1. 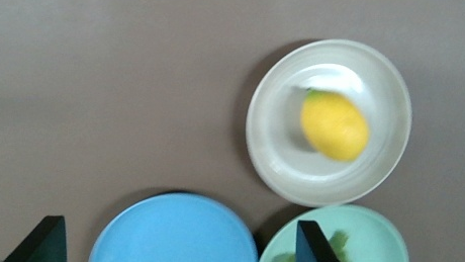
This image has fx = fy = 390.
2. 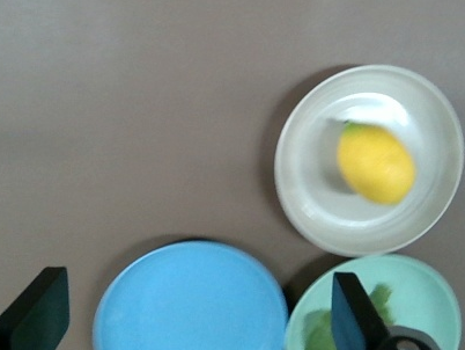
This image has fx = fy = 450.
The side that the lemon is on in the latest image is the right.
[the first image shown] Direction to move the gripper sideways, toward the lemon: right.
